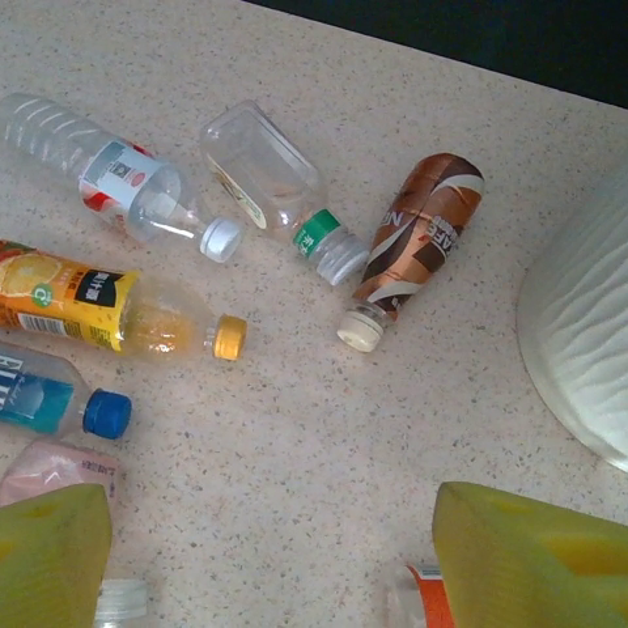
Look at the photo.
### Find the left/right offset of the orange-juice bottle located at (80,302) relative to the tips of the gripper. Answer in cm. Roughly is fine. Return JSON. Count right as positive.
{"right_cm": -13}

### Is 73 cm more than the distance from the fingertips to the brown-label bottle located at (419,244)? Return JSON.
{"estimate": true}

